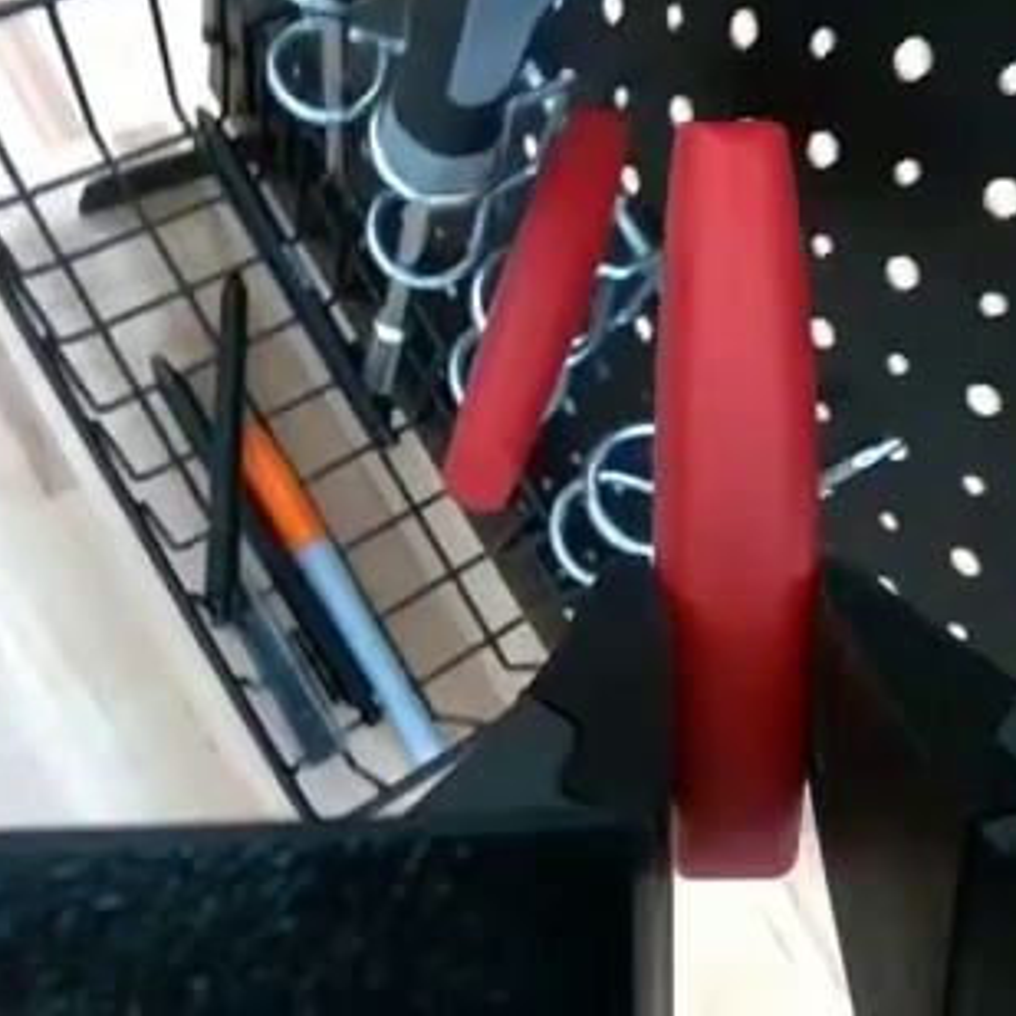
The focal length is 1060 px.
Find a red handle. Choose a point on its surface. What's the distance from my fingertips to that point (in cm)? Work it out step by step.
Where the fingertips would meet: pixel (755, 611), depth ≈ 10.9 cm
Red handle: pixel (550, 271), depth ≈ 15.9 cm
Ahead = object depth − fingertip depth = 15.9 − 10.9 = 5.0 cm
Right of the fingertips ≈ -2.6 cm
Down from the fingertips ≈ -4.2 cm
Total distance = √(ahead² + right² + down²) = √(5.0² + (-2.6)² + (-4.2)²) = 7.0 cm
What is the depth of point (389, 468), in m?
0.387
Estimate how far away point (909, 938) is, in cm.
7.3
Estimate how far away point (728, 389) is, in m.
0.098
